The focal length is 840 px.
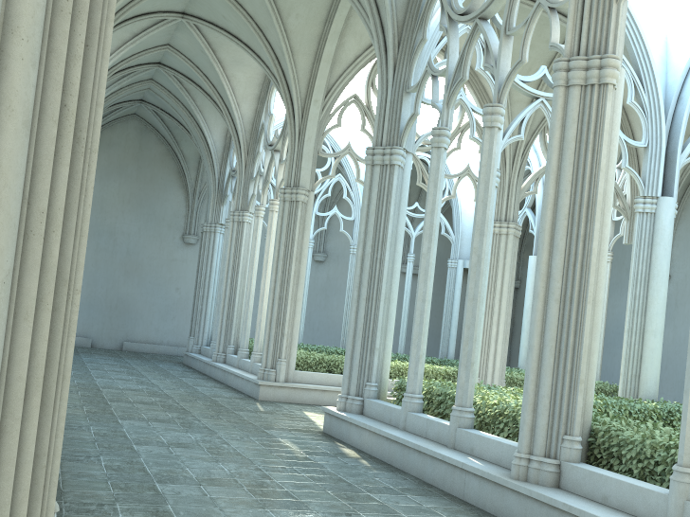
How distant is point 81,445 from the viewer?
27.8 ft

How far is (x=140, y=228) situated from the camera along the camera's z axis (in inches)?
1089

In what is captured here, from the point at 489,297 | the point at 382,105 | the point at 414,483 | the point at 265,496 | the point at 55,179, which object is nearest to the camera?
the point at 55,179

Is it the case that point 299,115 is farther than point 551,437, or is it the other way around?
point 299,115

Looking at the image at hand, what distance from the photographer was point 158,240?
2784 cm

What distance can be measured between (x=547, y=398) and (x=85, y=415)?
6299 millimetres

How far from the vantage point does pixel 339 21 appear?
15383mm

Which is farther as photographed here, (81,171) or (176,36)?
(176,36)

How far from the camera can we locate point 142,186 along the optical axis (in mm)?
27741

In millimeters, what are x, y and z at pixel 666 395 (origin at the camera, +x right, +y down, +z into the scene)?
(9112, 3890, 24021)

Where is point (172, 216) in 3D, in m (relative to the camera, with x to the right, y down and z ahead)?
(-5.76, -1.41, 28.03)

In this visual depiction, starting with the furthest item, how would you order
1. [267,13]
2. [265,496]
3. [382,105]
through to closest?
[267,13]
[382,105]
[265,496]

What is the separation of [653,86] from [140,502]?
10.5m

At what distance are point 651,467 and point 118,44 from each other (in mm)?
15413

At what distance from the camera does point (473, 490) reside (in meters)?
7.77

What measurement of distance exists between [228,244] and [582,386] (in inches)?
562

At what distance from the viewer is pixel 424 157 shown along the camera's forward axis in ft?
87.3

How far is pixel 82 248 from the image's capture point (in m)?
2.42

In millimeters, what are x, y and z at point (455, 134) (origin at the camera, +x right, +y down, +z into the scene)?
(2270, -2544, 17547)

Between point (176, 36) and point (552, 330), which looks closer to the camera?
point (552, 330)

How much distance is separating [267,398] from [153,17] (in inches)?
317

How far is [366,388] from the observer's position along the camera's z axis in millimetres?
11414

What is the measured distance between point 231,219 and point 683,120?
1078 centimetres
